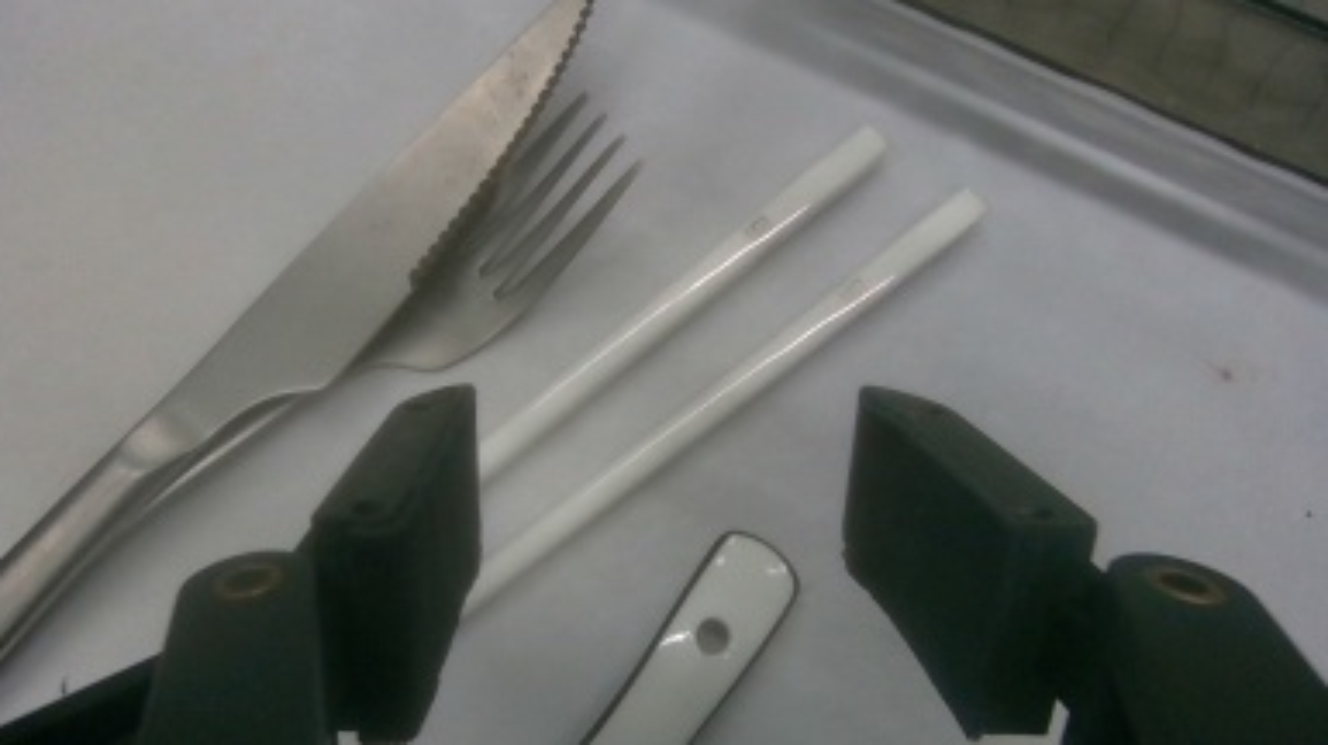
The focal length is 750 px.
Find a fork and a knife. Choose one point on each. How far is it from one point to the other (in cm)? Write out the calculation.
Fork: pixel (508, 256), depth ≈ 15.4 cm
Knife: pixel (288, 343), depth ≈ 14.1 cm
Offset across the image ≈ 4.4 cm
Depth offset = 15.4 − 14.1 = 1.3 cm
Straight-line distance = √(offset across the image² + depth offset²) = √(4.4² + 1.3²) = 4.6 cm
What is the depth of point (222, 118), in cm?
16.4
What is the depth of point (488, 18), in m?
0.17
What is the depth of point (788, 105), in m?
0.16
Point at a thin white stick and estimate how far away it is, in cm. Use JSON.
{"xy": [950, 222], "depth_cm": 15.2}
